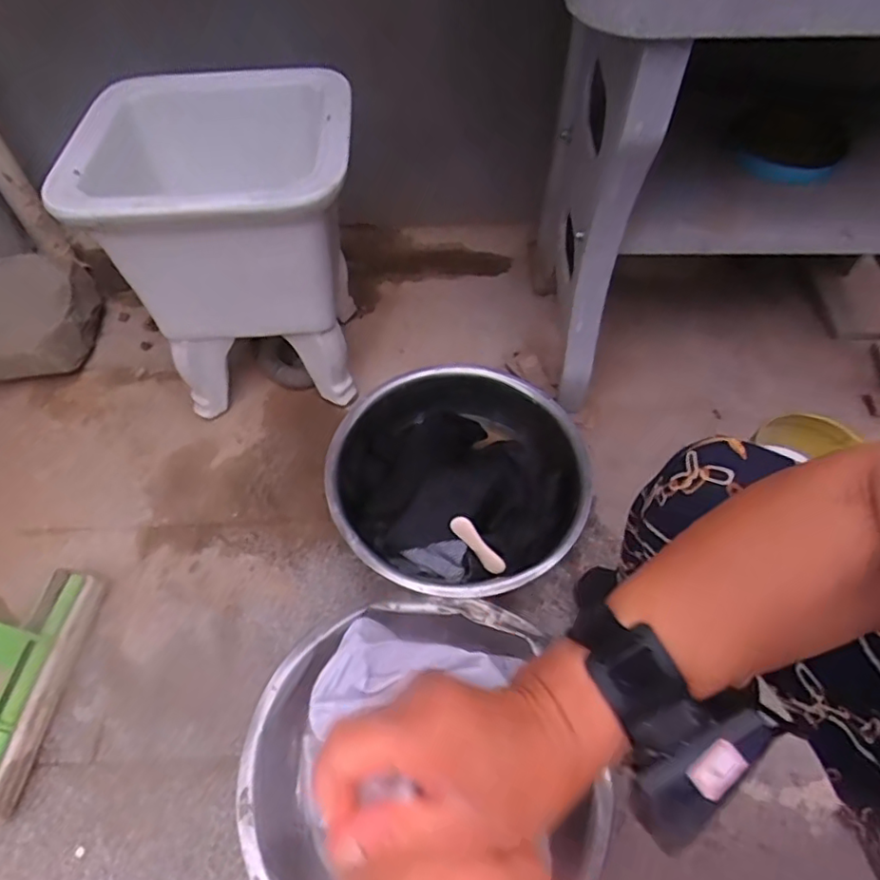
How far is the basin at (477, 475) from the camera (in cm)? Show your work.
Edge pixels: (324, 482), (591, 482)
Physical size: about 36.3 cm
Apparent size = 591 - 324 = 267 px
Focal length: about 590 px
Depth = focal length * physical size / apparent size = 590 * 36.3 / 267 = 80.2 cm
